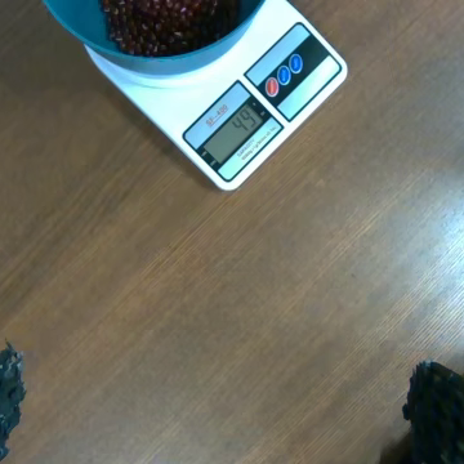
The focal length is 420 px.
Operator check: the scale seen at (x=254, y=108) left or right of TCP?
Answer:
Right
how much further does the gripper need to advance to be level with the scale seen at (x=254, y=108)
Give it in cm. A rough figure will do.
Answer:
About 29cm
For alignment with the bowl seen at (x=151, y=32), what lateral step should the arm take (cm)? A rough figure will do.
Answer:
6cm left
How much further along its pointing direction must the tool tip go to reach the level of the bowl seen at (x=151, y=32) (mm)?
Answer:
About 290mm
